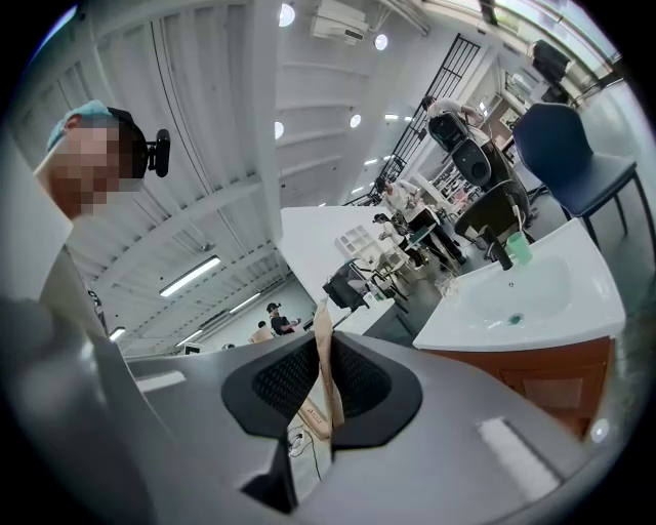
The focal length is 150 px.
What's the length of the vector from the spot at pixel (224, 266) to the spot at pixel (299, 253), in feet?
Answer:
5ft
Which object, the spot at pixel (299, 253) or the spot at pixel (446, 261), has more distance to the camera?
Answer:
the spot at pixel (299, 253)
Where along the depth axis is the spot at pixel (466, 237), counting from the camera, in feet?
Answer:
3ft
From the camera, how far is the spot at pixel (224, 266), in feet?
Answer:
10ft
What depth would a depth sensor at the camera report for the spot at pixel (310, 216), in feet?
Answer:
14ft
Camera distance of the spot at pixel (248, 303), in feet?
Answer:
14ft
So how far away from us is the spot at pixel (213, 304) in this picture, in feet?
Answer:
13ft
